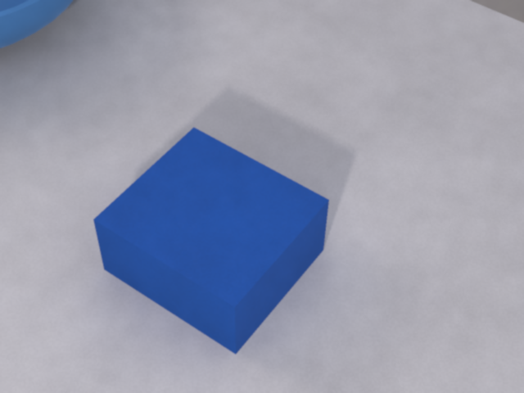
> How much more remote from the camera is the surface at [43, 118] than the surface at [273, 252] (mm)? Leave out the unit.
81
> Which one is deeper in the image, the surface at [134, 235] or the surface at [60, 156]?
surface at [60, 156]
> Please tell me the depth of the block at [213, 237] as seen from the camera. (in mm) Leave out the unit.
297
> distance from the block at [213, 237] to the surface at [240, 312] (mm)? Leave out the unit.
28
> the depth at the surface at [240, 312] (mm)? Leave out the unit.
285
